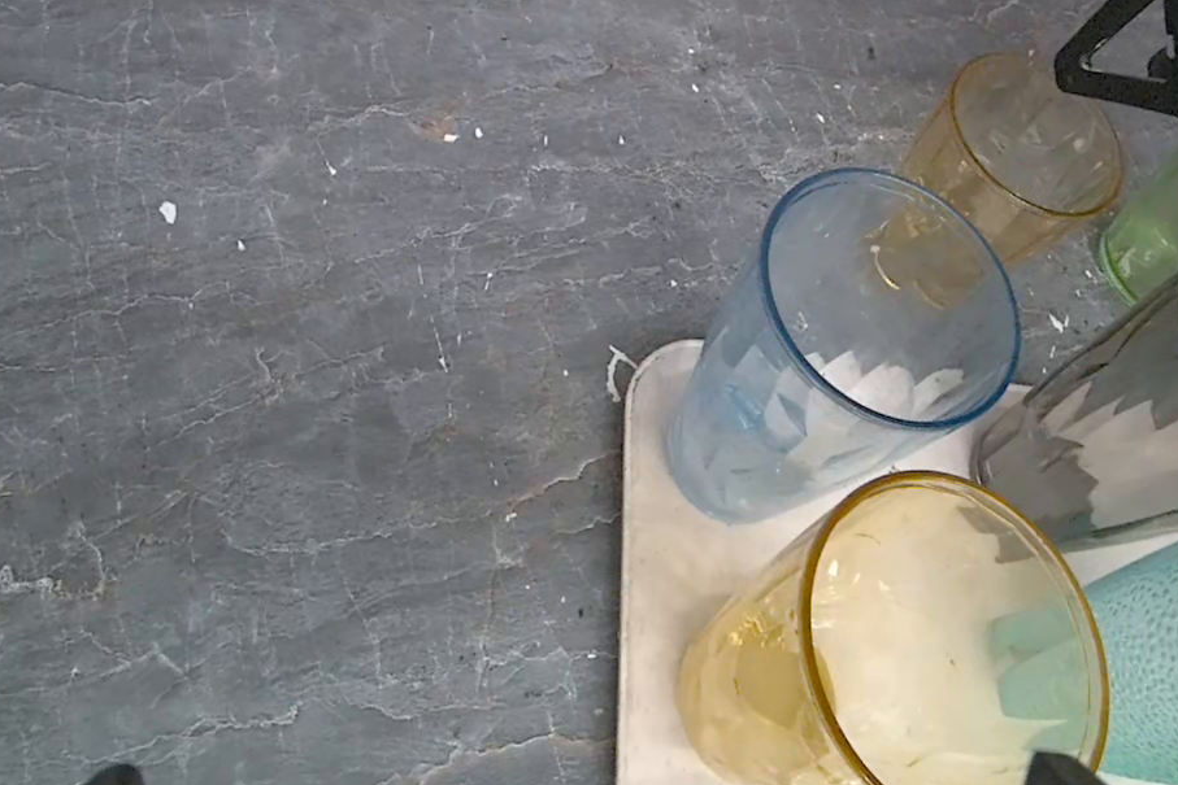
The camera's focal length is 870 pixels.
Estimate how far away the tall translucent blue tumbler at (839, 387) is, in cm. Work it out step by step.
Real span: about 12.1 cm
Edge pixels: (770, 514), (943, 201)
Apparent span = sqrt((943 - 770)^2 + (514 - 201)^2) = 358 px
Distance = focal length * real span / apparent span = 870 * 12.1 / 358 = 29.4 cm
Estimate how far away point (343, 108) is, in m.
0.42
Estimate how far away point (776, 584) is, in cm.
24.0
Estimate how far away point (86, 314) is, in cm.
35.3
